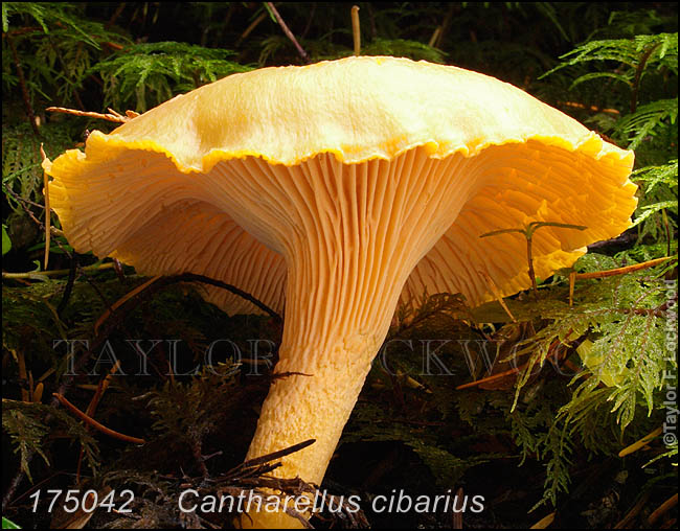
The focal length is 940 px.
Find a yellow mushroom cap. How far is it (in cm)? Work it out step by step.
Pixel: (343, 207)
Edge pixels: (67, 228), (632, 186)
Apparent span = sqrt((632 - 67)^2 + (228 - 186)^2) = 567 px
True span ≈ 7.2 cm
Depth = focal length * true span / apparent span = 940 * 7.2 / 567 = 11.9 cm
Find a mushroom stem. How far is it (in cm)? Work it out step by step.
Pixel: (339, 279)
Edge pixels: (267, 524), (374, 160)
Apparent span = sqrt((374 - 267)^2 + (524 - 160)^2) = 379 px
True span ≈ 4.9 cm
Depth = focal length * true span / apparent span = 940 * 4.9 / 379 = 12.2 cm
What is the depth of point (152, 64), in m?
0.15
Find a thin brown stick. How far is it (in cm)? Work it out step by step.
Pixel: (46, 206)
Edge pixels: (41, 142), (46, 268)
Apparent span = sqrt((46 - 41)^2 + (268 - 142)^2) = 126 px
True span ≈ 1.8 cm
Depth = focal length * true span / apparent span = 940 * 1.8 / 126 = 13.4 cm
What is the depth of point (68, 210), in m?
0.12
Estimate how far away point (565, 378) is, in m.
0.13
